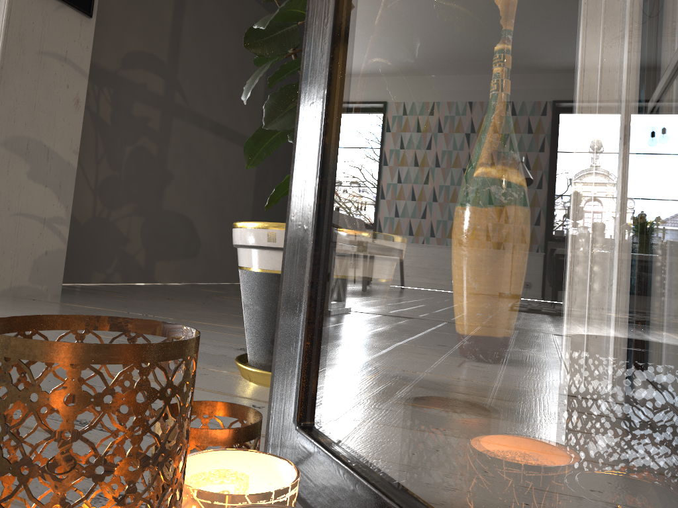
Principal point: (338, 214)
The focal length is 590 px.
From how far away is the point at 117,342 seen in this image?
1.38 meters

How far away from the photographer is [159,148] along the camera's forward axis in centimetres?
368

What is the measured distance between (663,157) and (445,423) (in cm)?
21

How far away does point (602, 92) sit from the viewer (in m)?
0.29

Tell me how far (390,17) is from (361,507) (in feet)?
1.29

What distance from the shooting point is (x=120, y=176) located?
11.0 ft

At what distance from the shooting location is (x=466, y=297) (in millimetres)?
366

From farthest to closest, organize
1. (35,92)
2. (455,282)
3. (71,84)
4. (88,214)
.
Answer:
(88,214)
(71,84)
(35,92)
(455,282)

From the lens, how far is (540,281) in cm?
31

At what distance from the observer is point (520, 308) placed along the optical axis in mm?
323

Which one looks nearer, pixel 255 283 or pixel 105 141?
pixel 255 283

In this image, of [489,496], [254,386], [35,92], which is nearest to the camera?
[489,496]

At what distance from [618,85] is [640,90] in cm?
1

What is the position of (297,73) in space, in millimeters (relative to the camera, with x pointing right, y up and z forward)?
(-390, 1328, 5517)

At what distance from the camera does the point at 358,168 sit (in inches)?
20.6

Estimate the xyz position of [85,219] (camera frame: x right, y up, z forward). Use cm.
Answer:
(-135, -3, 312)

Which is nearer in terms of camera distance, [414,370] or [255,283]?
[414,370]

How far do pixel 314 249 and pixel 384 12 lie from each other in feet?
0.75

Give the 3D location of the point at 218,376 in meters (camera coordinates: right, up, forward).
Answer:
(-0.23, -0.31, 1.11)

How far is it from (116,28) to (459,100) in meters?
3.30

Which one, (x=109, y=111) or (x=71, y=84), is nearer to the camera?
(x=71, y=84)

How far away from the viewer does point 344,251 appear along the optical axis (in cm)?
53

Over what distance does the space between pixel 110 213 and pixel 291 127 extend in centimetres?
254
